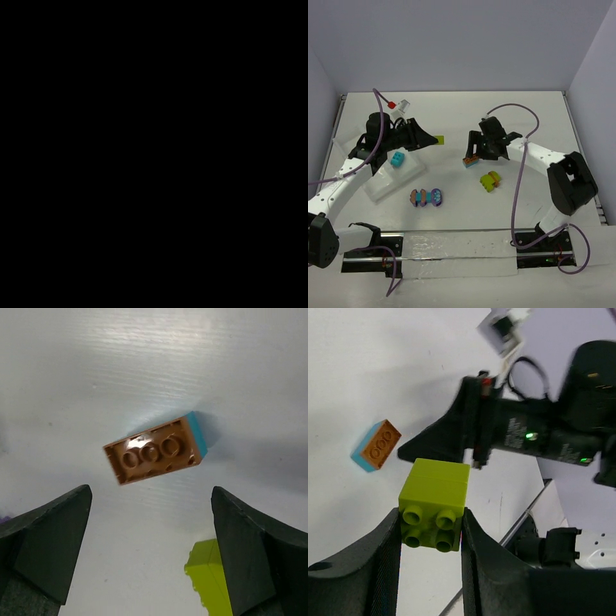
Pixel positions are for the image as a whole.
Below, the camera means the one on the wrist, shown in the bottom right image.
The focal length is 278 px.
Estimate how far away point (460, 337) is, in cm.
56.8
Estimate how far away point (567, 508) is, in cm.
82.2
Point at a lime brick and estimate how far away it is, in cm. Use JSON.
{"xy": [435, 503], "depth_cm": 12.9}
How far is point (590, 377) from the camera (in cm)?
20.7
